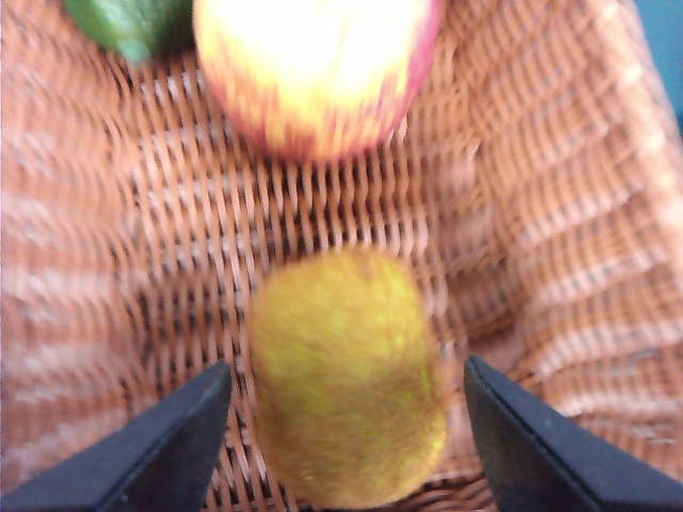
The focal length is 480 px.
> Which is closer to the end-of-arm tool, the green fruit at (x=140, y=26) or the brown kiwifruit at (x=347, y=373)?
My pick is the brown kiwifruit.
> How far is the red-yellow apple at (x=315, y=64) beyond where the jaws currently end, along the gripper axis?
Looks like 25 mm.
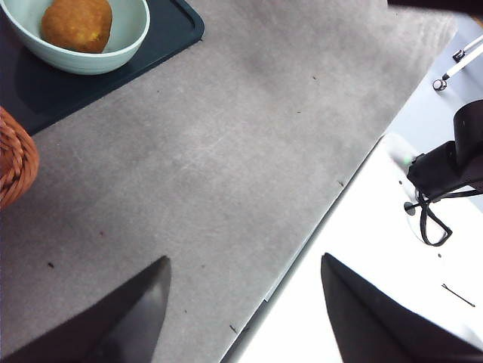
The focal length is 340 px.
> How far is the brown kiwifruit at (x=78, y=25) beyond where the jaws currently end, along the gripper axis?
Looks like 228 mm.
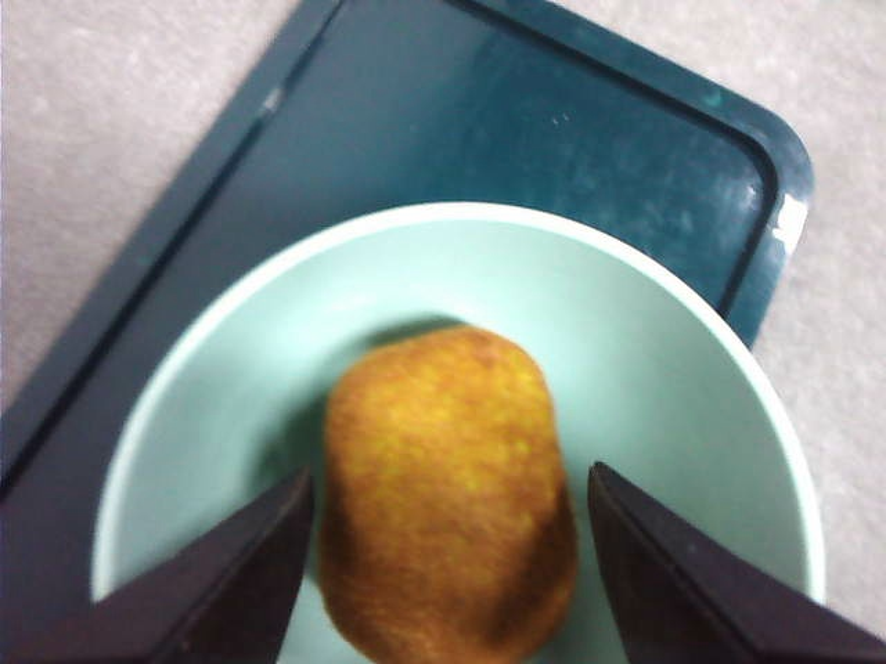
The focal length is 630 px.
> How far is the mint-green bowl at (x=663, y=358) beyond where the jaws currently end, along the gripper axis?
Looks like 17 mm.
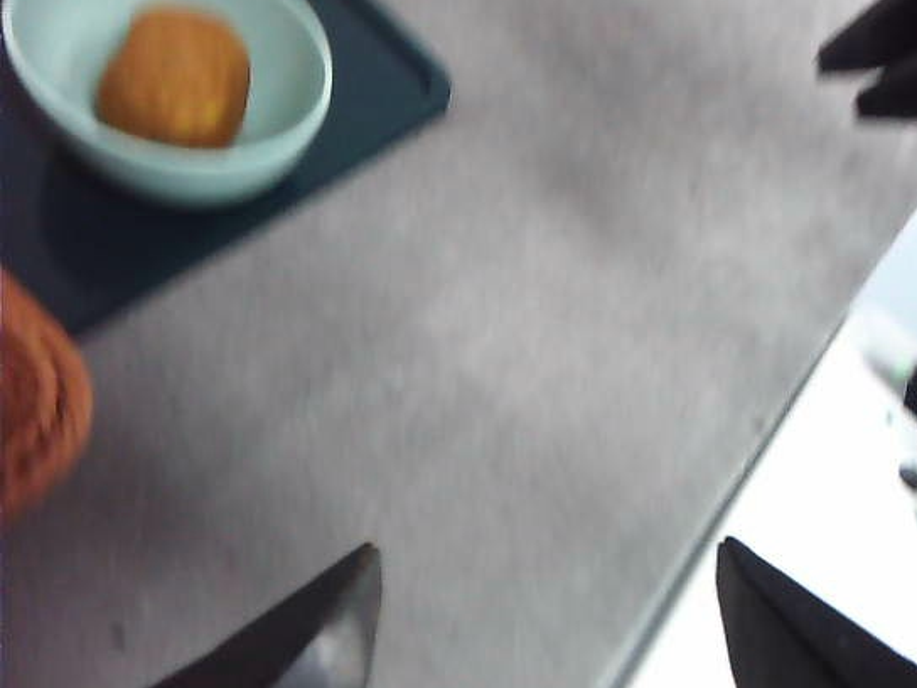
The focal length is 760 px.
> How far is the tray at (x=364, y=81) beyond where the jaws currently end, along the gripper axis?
Looks like 344 mm.
